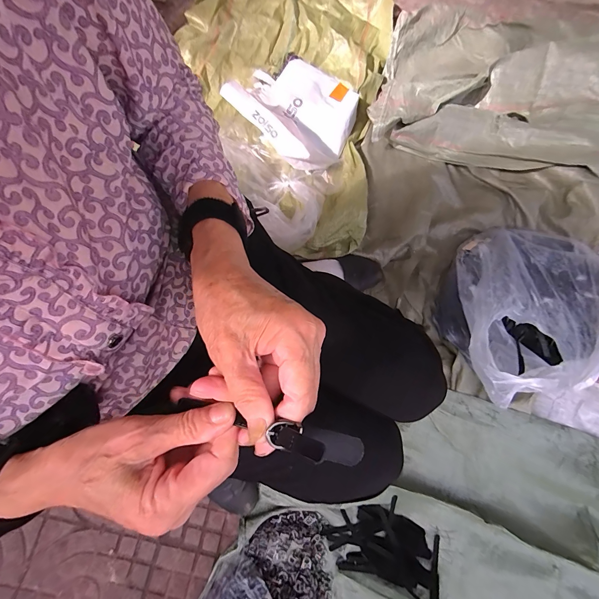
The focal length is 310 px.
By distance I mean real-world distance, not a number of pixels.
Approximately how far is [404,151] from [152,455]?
91.4 cm

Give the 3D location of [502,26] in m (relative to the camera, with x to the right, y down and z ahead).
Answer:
(0.630, -0.847, 0.950)

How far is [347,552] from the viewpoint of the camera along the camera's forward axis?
623 mm

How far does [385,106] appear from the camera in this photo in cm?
77.2

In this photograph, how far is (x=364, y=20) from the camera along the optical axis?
3.053ft

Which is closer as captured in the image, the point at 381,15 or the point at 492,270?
the point at 492,270

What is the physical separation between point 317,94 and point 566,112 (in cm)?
64.5

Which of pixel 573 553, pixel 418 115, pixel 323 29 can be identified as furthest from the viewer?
pixel 323 29

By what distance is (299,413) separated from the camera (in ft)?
0.610

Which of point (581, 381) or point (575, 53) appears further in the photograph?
point (575, 53)

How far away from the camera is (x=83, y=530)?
64.1cm

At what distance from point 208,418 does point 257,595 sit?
60.7 cm

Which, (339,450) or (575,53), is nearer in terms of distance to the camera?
(339,450)

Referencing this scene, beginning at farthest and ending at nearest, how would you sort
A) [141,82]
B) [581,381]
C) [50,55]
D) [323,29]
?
[323,29], [581,381], [141,82], [50,55]

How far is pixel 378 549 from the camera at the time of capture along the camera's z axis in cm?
61.5

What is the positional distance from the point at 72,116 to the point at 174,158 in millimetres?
81

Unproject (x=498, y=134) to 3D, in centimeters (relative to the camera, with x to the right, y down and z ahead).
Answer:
(52.7, -43.6, 81.3)

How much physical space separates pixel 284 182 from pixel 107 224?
0.649m

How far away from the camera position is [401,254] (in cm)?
77.3

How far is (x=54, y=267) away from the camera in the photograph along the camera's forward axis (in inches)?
7.31

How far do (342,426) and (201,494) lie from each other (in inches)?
8.91

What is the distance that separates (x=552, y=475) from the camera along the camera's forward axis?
627 mm

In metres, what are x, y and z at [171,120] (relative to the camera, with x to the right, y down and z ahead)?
(-0.112, -0.155, 0.267)
